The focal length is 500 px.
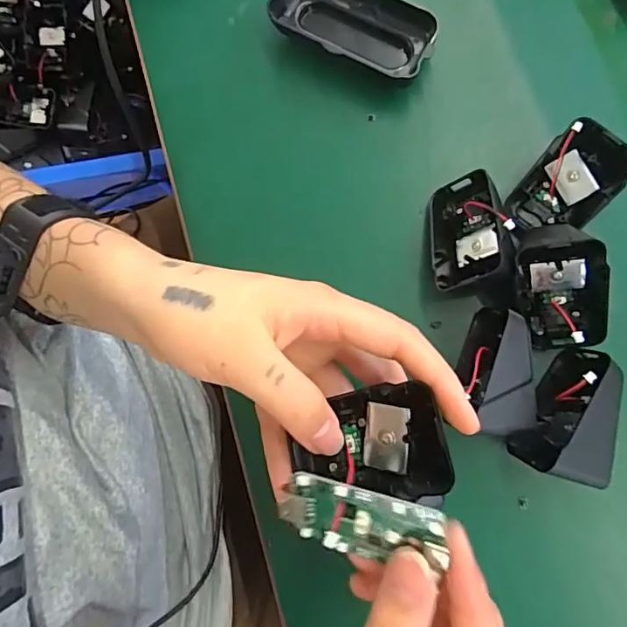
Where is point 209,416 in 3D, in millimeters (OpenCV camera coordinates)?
(-79, 76, 404)

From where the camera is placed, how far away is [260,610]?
0.435 metres

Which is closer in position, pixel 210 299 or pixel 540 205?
pixel 210 299

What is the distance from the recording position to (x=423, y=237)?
12.34 inches

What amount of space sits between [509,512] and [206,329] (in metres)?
0.205

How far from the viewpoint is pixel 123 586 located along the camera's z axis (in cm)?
33.0

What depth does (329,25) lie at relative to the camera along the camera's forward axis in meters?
0.335

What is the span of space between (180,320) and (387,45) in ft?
0.808

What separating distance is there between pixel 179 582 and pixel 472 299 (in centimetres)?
27.9

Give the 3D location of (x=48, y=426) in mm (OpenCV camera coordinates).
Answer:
(-153, 63, 310)

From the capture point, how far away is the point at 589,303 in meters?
0.276

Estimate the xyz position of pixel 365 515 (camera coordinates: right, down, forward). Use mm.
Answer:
(19, 71, 193)

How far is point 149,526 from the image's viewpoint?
353 mm

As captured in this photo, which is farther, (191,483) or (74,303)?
(191,483)

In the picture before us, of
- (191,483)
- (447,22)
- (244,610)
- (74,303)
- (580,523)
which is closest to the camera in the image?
(74,303)

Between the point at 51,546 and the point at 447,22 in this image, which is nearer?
the point at 51,546

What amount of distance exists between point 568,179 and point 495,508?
0.634 ft

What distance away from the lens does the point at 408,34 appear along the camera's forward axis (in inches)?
12.27

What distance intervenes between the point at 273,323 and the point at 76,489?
179 millimetres

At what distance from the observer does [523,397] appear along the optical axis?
0.265m

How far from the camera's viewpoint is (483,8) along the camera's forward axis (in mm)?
324

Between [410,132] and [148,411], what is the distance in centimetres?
26.2

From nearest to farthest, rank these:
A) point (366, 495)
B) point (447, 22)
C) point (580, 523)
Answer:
1. point (366, 495)
2. point (580, 523)
3. point (447, 22)
